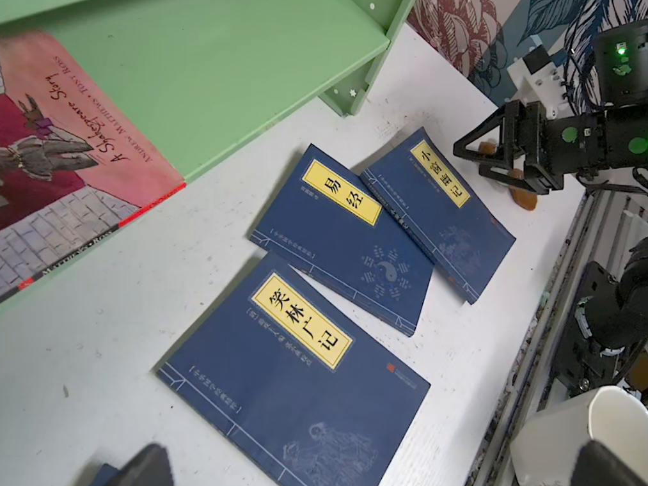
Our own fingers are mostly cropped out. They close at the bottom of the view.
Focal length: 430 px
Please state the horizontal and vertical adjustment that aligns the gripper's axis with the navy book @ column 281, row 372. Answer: 7.0 centimeters to the left and 18.0 centimeters down.
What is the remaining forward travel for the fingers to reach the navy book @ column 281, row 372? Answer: 20.3 centimeters.
